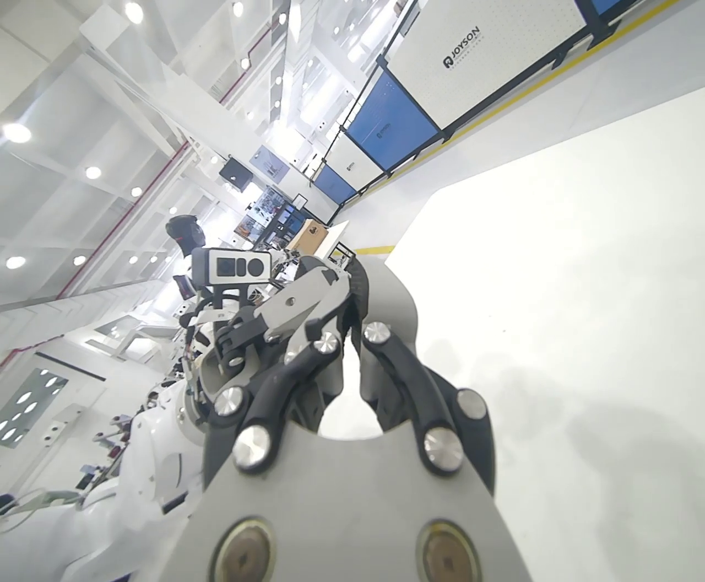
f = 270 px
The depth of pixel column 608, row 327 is 8 in.
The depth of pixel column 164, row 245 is 211 in.
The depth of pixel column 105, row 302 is 188 in.
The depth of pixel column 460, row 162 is 86 in.
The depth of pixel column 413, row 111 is 107 in.
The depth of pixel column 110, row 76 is 119 in.
